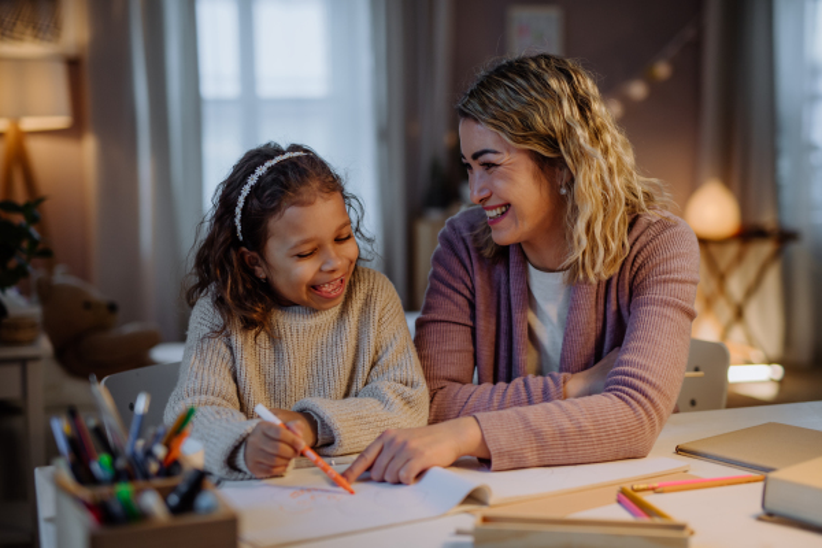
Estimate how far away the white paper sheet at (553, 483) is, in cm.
98.3
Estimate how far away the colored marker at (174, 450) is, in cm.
70.7
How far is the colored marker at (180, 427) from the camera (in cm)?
72.5
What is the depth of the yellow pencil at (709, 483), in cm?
92.5
